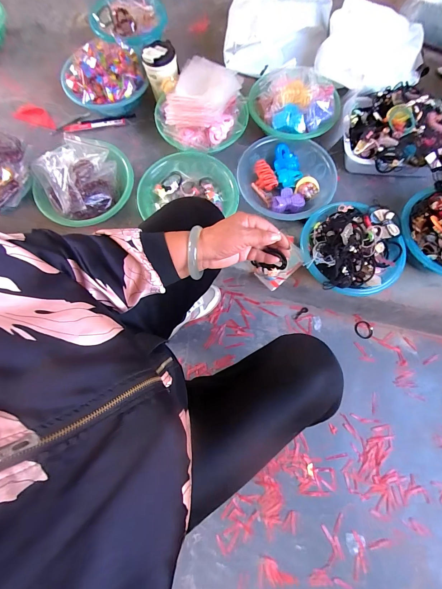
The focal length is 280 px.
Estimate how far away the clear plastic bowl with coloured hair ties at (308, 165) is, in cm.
71.2
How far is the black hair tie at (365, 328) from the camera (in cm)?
82.0
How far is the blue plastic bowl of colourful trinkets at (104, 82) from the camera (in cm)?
78.2
